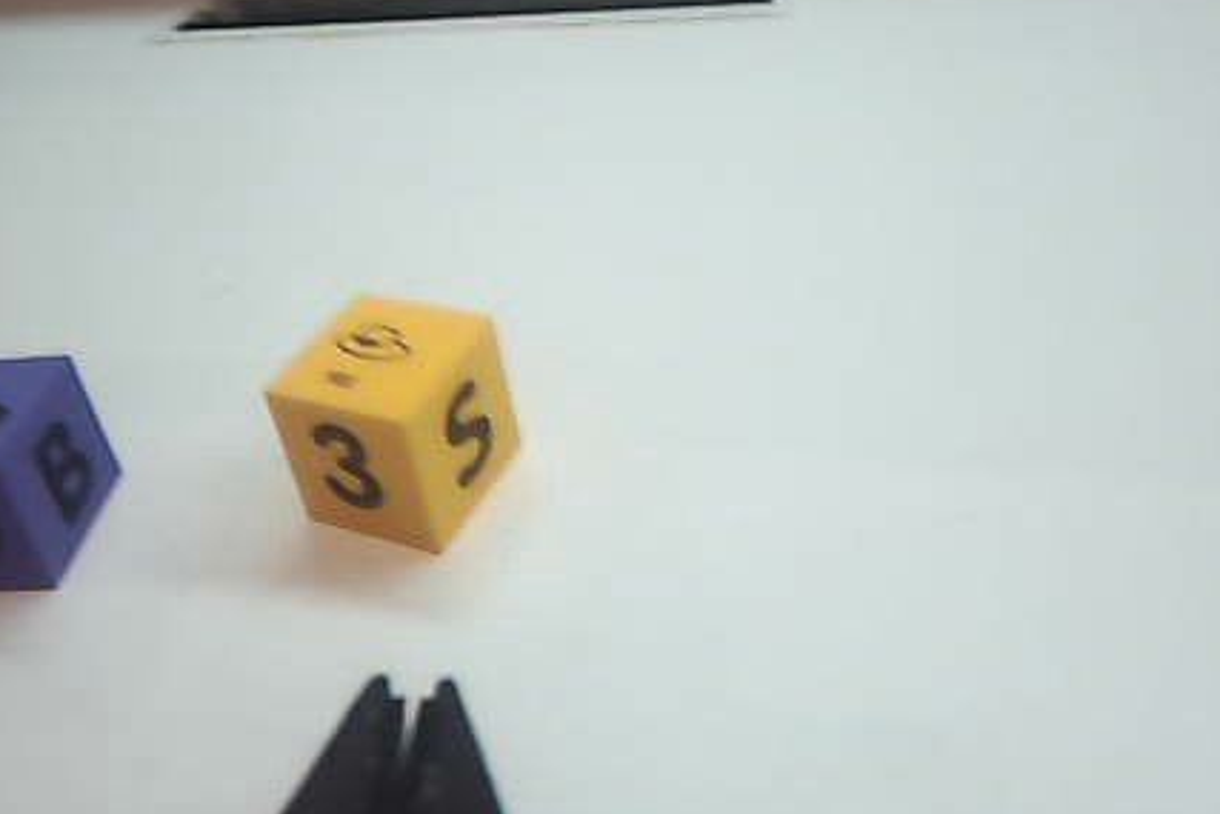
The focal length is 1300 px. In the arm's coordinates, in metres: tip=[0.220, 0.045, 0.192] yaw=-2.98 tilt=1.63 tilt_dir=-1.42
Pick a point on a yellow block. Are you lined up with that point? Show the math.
Yellow block: pixel (395, 424)
Where the gripper would land if lowered straight down: below the image
Gap right in the image ≈ -0.055 m
Gap up in the image ≈ 0.218 m
Image right, in the arm's axes = (cos(yaw), sin(yaw)) = (cos(-2.98), sin(-2.98)) = (-0.987, -0.161)
Image up, in the arm's axes = (-sin(yaw), cos(yaw)) = (0.161, -0.987)
Move = gap right · image right + gap up · image up = -0.055 · (-0.987, -0.161) + 0.218 · (0.161, -0.987) = (0.089, -0.206) m
Target = tip + move = (0.220, 0.045) + (0.089, -0.206) = (0.309, -0.161) m
Length of the move = √(0.089² + (-0.206)²) = 0.224 m
Lined up (within 0.02 m)? 0.224 ≥ 0.02, so no
